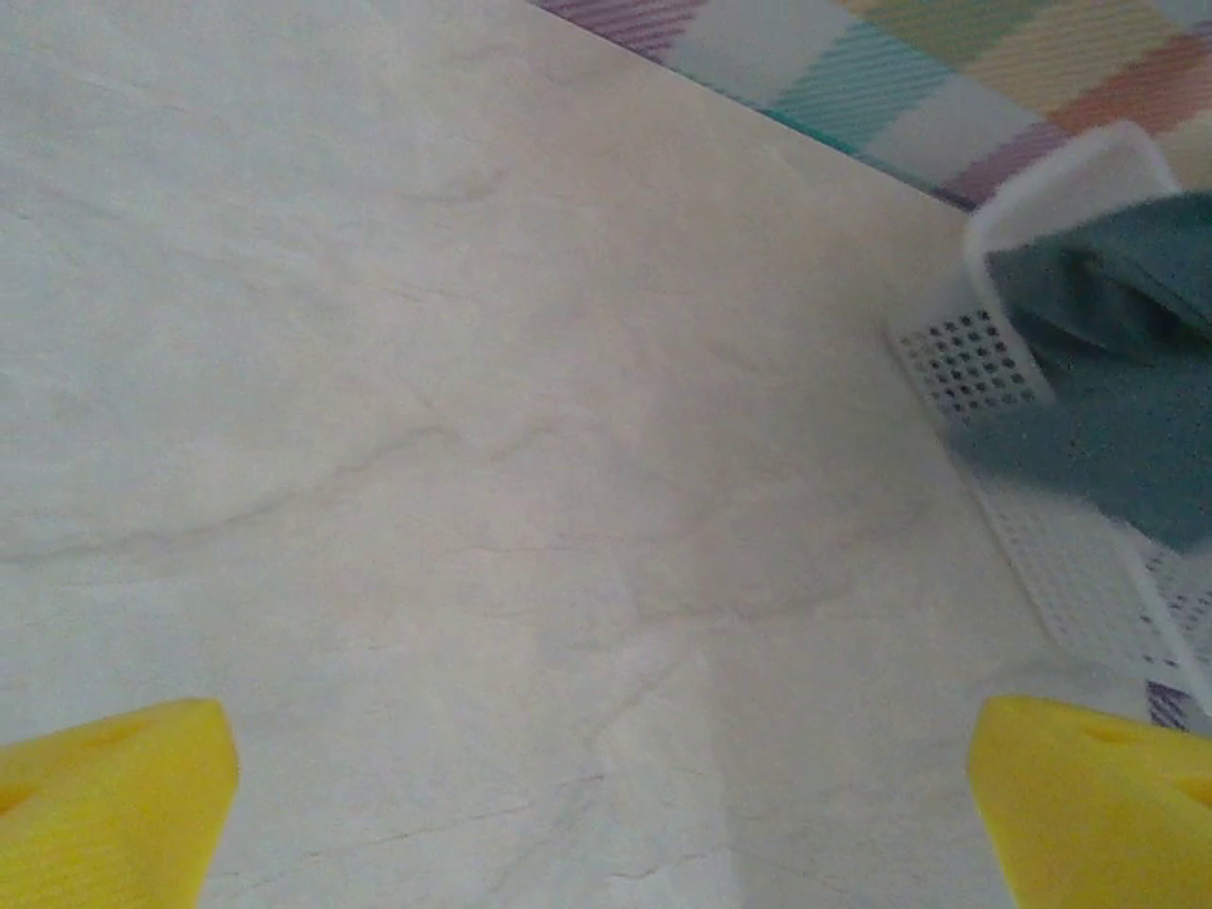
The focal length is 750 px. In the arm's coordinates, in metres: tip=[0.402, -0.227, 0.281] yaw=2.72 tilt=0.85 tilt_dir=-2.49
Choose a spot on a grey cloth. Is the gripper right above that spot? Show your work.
Grey cloth: pixel (1108, 298)
Where the gripper would land: (304, 684)
Gap right in the picture ~ 0.346 m
Gap up in the picture ~ 0.184 m
Picture right, in the arm's axes = (cos(yaw), sin(yaw)) = (cos(2.72), sin(2.72)) = (-0.912, 0.409)
Picture up, in the arm's axes = (-sin(yaw), cos(yaw)) = (-0.409, -0.912)
Move = gap right * picture right + gap up * picture up = 0.346 * (-0.912, 0.409) + 0.184 * (-0.409, -0.912) = (-0.391, -0.026) m
Target = tip + move = (0.402, -0.227) + (-0.391, -0.026) = (0.011, -0.253) m
Length of the move = sqrt((-0.391)**2 + (-0.026)**2) = 0.392 m
Lined up (within 0.02 m)? 0.392 >= 0.02, so no
